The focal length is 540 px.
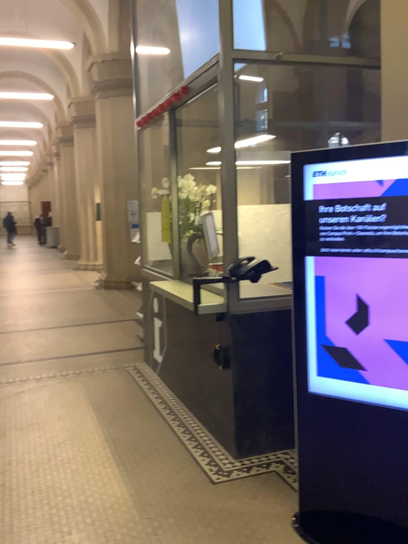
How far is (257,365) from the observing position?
346 cm

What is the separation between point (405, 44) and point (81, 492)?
297 cm

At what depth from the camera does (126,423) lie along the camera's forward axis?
400 centimetres

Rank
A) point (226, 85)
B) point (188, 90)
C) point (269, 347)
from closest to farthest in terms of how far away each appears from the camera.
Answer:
point (226, 85), point (269, 347), point (188, 90)

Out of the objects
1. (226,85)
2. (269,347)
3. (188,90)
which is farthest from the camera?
(188,90)

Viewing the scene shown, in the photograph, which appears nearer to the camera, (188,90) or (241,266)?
(241,266)

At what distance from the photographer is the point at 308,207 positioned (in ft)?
8.59

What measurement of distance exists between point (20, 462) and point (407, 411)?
7.67 feet

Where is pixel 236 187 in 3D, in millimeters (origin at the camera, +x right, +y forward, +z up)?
(200, 3307, 519)

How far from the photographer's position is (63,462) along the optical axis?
3410mm

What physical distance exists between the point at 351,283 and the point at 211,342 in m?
1.46

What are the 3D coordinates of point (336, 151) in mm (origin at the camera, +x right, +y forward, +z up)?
(605, 2483, 553)

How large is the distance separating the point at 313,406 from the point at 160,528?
95 cm

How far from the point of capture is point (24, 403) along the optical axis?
4.40 m

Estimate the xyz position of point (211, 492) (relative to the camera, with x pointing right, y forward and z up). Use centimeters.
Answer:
(4, 301, -120)

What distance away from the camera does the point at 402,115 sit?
9.60 ft

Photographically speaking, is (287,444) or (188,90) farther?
(188,90)

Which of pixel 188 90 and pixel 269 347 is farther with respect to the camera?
pixel 188 90

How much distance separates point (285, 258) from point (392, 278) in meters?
1.11

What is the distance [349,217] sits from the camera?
2491mm

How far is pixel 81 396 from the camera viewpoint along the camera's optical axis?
4.57 meters

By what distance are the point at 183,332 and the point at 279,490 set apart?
1.58m

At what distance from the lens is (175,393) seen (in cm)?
458
